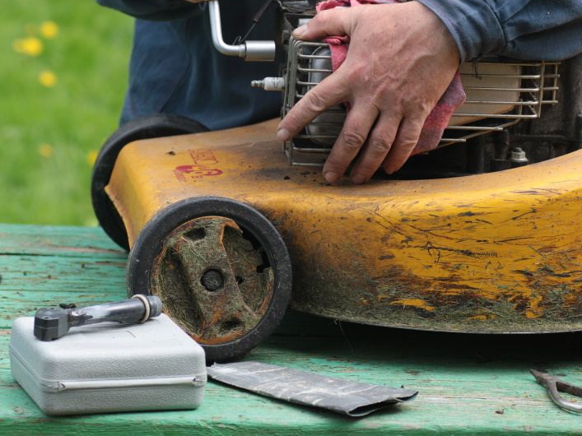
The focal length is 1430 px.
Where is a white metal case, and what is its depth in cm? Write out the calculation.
Pixel: (109, 367)
Endpoints: (11, 365), (204, 370)
Size in pixels = √((204 - 11)² + (370 - 365)²) = 193 px
Actual size ≈ 18.0 cm
Distance = focal length × actual size / size in pixels = 1430 × 18.0 / 193 = 133.4 cm
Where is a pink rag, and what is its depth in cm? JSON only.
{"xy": [342, 43], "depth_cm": 148.3}
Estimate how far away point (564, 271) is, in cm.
145.0
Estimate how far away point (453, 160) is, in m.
1.59
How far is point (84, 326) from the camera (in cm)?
138.1
